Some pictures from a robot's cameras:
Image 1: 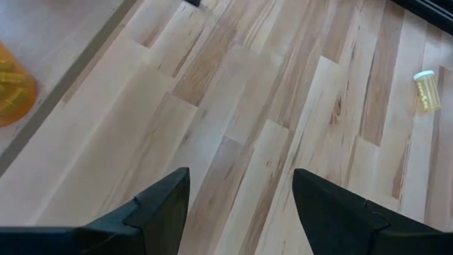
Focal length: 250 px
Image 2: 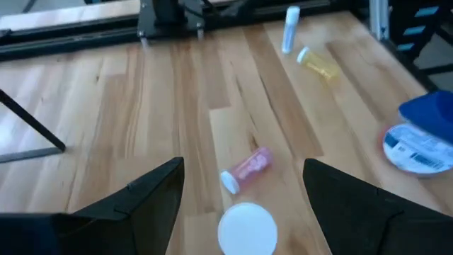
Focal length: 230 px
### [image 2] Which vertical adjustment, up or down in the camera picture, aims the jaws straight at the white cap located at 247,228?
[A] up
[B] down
B

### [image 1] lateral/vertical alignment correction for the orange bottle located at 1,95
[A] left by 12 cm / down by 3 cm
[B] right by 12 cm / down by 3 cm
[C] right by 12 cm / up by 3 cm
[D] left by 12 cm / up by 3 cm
D

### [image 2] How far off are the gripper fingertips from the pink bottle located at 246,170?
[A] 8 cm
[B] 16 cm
B

